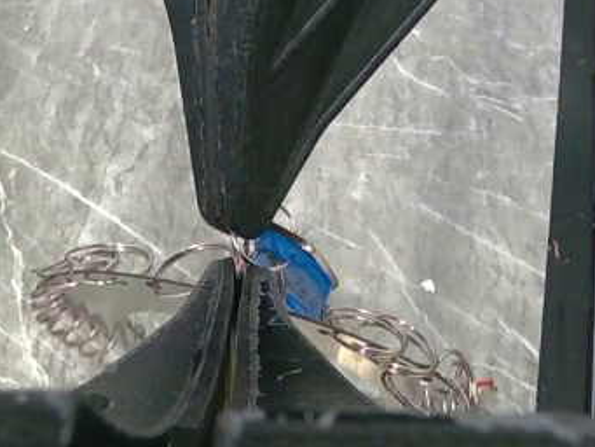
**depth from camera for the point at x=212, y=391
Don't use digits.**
Eight centimetres

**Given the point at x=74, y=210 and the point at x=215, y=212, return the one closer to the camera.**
The point at x=215, y=212

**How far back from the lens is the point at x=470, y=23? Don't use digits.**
Fifty-four centimetres

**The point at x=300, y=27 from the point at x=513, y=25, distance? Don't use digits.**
Forty-five centimetres

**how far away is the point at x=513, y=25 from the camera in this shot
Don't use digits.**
Fifty-three centimetres

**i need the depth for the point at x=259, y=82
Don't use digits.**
Thirteen centimetres

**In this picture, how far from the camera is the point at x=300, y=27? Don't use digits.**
Thirteen centimetres

